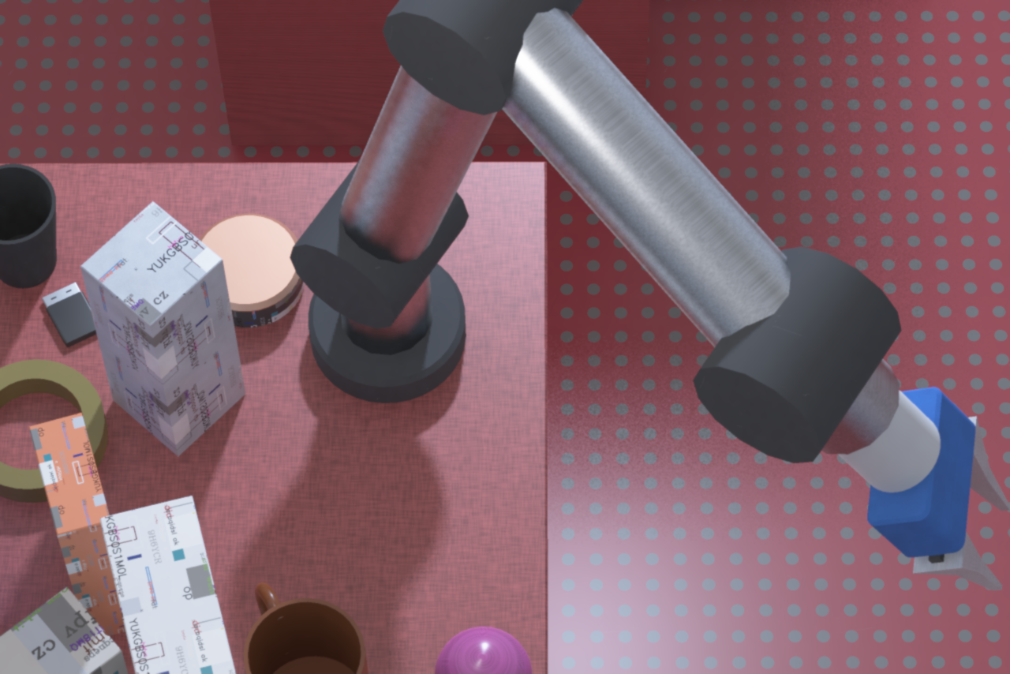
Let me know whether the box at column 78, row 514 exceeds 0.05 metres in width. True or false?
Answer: false
